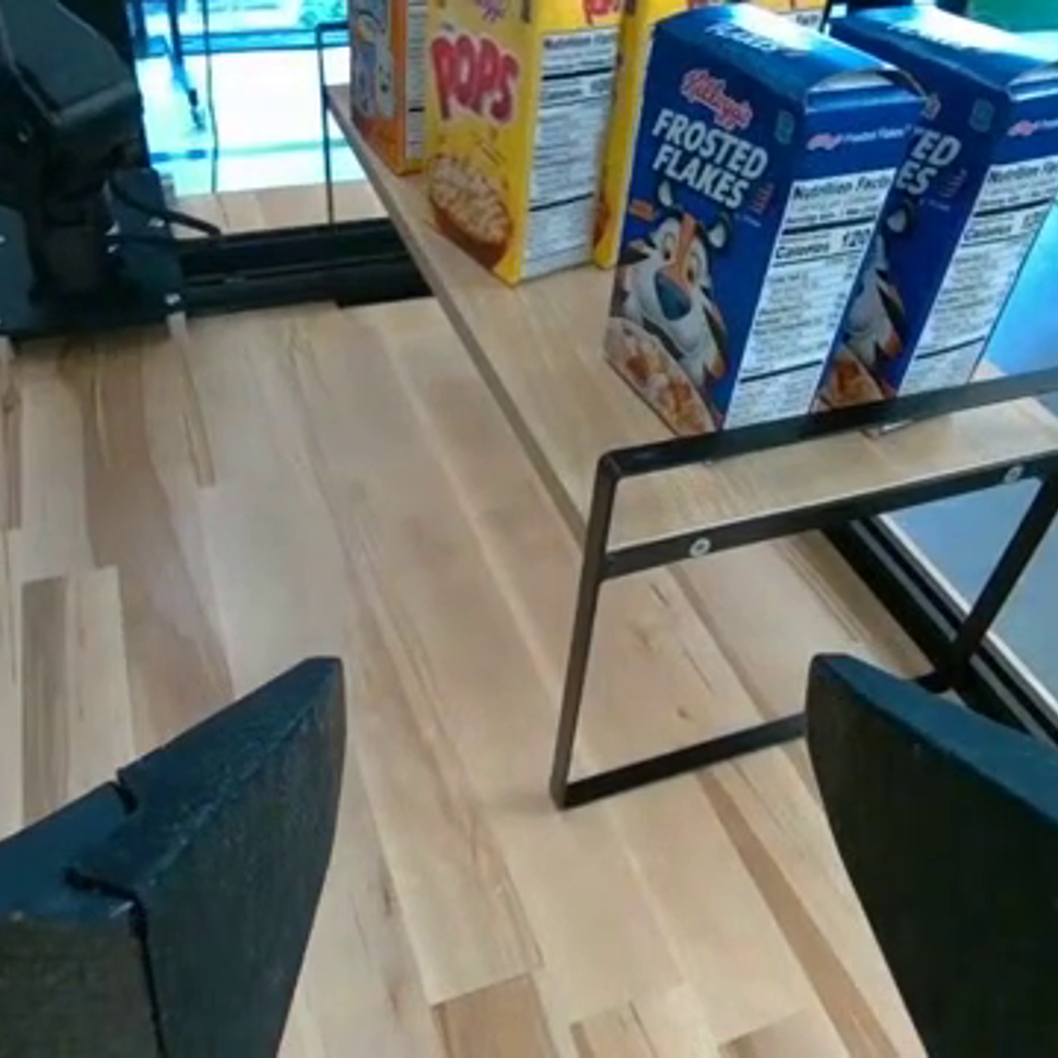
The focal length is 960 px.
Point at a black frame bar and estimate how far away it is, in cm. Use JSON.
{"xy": [971, 671], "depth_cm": 44.2}
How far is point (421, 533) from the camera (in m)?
0.507
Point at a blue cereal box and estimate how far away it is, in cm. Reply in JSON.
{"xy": [783, 113], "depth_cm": 25.1}
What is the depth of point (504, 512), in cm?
52.2
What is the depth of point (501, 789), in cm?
39.8
